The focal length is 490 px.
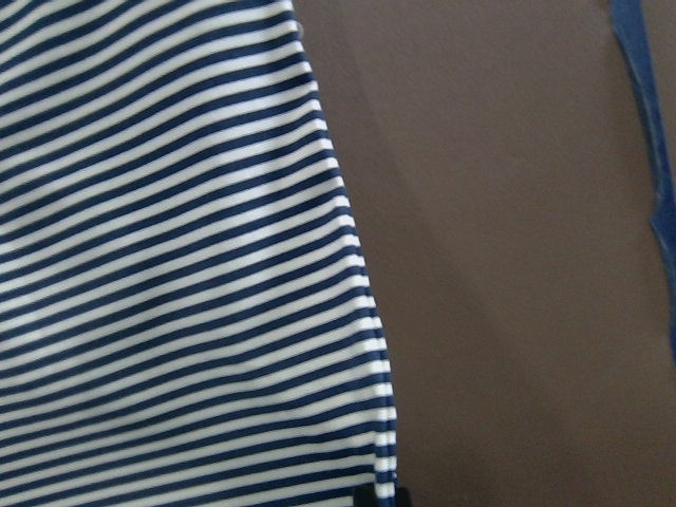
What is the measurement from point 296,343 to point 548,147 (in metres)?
0.105

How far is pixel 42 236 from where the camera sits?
169 millimetres

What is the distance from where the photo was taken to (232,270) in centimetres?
15.9

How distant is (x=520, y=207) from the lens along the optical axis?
0.166 meters

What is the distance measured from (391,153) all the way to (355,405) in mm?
83

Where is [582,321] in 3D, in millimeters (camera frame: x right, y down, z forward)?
(85, 24, 170)

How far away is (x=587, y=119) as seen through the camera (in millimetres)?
161

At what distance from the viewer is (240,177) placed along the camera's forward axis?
15.6 cm

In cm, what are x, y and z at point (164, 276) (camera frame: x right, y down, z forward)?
(-5.9, 0.8, 16.4)

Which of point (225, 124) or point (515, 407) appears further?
point (515, 407)

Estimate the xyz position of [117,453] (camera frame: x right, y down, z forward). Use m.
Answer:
(-0.079, 0.072, 0.174)

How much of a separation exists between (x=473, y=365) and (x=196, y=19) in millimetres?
147

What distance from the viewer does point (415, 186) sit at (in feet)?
0.544

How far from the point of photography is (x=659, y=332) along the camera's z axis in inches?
6.69

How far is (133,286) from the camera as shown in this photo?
0.167 meters

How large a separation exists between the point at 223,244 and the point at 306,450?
7.2 cm

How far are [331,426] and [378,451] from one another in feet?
0.054

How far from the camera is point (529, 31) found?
0.158 m

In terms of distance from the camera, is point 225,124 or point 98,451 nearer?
point 225,124

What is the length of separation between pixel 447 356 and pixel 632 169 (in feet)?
0.290
